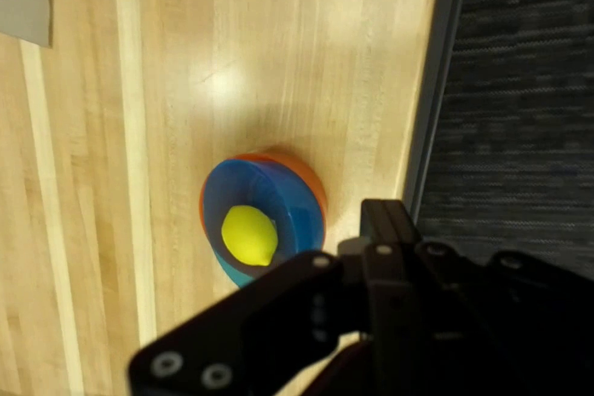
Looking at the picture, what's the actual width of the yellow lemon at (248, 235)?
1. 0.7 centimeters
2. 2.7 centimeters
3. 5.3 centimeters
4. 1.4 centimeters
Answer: 3. 5.3 centimeters
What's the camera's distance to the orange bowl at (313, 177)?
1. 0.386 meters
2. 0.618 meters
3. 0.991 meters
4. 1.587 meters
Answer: 1. 0.386 meters
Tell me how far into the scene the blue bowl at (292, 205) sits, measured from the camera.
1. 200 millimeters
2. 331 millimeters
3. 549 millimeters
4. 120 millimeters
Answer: 2. 331 millimeters
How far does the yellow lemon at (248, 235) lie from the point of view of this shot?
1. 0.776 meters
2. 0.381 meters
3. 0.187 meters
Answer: 2. 0.381 meters
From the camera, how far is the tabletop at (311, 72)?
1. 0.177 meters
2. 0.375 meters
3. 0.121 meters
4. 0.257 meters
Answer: 2. 0.375 meters
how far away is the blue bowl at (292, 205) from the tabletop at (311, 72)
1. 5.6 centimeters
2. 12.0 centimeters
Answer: 2. 12.0 centimeters
